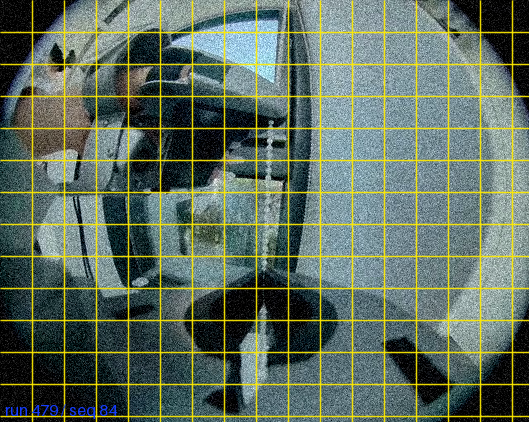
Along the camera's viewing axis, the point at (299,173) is 21.9 cm out.
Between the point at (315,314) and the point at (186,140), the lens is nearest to the point at (315,314).
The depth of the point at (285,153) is 26.6 cm.
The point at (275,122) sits 8.8 cm from the camera.
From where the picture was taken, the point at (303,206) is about 22.4 cm away.
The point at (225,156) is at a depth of 10.1 cm.
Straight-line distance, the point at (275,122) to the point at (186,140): 7.3 cm.
